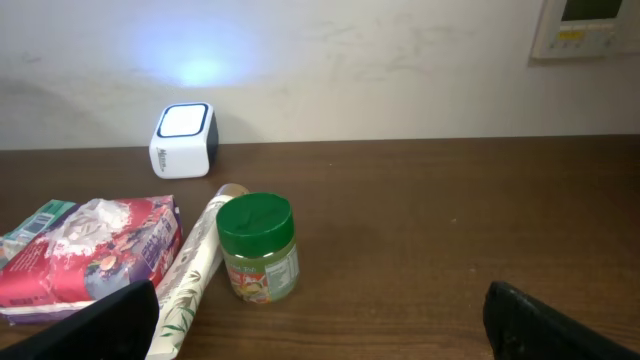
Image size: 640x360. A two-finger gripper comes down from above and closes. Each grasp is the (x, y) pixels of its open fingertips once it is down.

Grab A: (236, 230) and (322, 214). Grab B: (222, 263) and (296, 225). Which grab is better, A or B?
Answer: B

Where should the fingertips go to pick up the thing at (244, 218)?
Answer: [[209, 248], [304, 230]]

